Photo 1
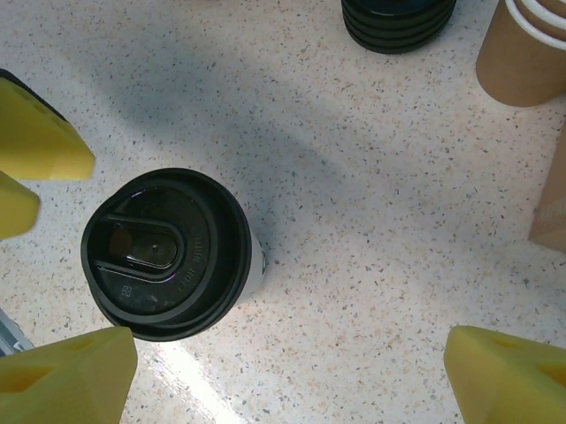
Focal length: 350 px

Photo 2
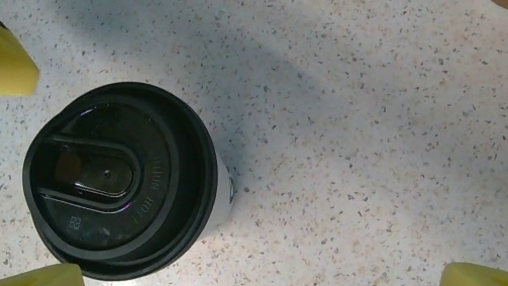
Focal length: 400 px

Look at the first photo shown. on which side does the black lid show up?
Left.

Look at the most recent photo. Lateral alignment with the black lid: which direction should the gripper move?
Left.

